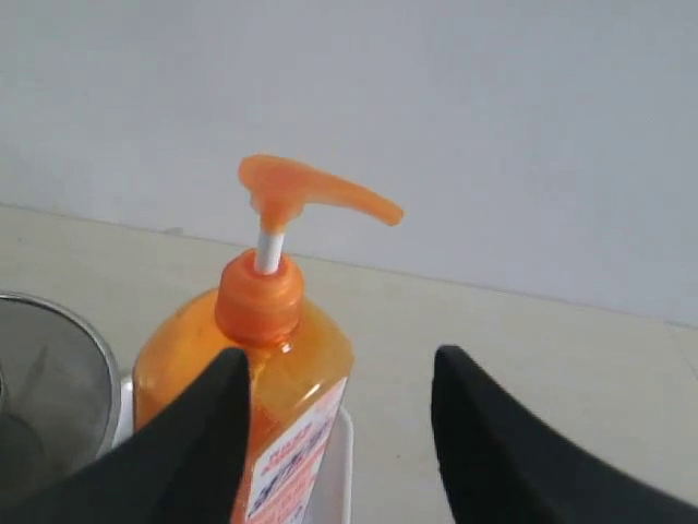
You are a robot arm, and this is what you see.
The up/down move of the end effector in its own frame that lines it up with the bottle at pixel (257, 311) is 3 centimetres down.
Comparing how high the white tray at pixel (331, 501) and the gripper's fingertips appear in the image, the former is lower.
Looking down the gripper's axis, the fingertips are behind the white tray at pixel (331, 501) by 21 centimetres.
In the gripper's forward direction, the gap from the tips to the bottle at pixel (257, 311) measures 9 centimetres.
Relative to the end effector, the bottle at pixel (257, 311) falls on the left.
